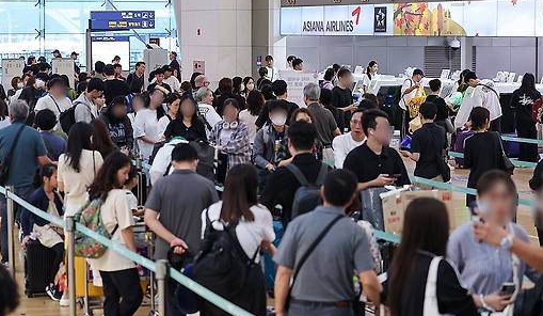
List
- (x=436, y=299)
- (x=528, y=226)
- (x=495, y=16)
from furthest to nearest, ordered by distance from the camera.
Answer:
(x=495, y=16), (x=528, y=226), (x=436, y=299)

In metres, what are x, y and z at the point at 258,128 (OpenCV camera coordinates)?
(-0.13, -0.30, 11.95)

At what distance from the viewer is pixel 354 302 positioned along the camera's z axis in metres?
6.17

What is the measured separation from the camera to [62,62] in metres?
24.2

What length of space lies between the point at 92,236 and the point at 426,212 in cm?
361

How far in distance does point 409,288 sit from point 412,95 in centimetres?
1471

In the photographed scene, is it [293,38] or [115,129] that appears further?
[293,38]

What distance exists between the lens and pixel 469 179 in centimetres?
1078

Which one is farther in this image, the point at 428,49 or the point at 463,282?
the point at 428,49

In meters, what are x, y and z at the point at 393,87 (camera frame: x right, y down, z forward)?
(2.34, -1.37, 22.62)

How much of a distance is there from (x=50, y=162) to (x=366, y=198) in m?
3.46

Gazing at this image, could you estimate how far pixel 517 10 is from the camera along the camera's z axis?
18434 millimetres

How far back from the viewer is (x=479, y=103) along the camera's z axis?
17865 millimetres

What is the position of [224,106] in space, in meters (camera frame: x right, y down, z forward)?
(-0.45, -0.49, 11.17)

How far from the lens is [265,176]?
10697 millimetres

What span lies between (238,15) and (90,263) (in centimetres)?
1918

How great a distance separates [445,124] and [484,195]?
9.07m

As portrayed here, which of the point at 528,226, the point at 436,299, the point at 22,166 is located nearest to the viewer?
the point at 436,299

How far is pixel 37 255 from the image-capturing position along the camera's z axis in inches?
405

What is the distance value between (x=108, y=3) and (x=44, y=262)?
26955 millimetres

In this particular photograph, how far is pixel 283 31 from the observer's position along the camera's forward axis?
2660 centimetres

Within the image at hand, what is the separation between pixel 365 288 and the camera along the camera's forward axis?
18.7ft
